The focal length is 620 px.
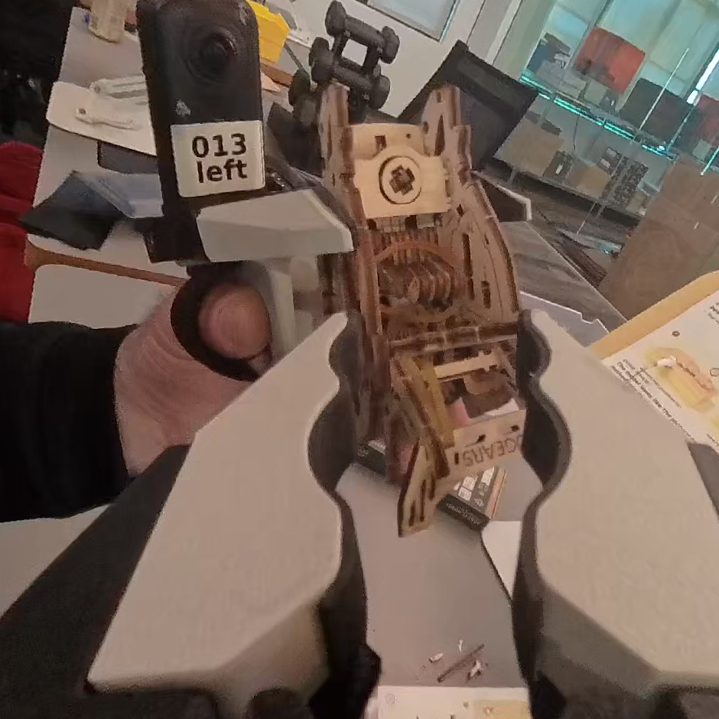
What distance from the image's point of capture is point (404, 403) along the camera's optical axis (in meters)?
0.150

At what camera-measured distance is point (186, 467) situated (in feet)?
0.299

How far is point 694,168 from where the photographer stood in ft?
10.741

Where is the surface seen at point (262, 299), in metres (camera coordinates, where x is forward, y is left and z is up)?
(0.206, 0.029, 0.019)

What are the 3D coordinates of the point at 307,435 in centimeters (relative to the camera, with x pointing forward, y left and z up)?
(9.5, 0.7, -1.2)

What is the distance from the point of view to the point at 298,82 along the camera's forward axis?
141.4 centimetres

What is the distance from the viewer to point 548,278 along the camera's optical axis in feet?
12.137

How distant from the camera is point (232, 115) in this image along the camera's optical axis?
27.5 centimetres

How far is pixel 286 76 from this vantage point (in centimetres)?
184.3

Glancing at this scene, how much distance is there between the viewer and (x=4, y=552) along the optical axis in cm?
42.4

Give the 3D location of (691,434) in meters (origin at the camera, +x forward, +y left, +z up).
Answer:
(0.474, -0.276, -0.062)

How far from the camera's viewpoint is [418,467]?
5.71 inches
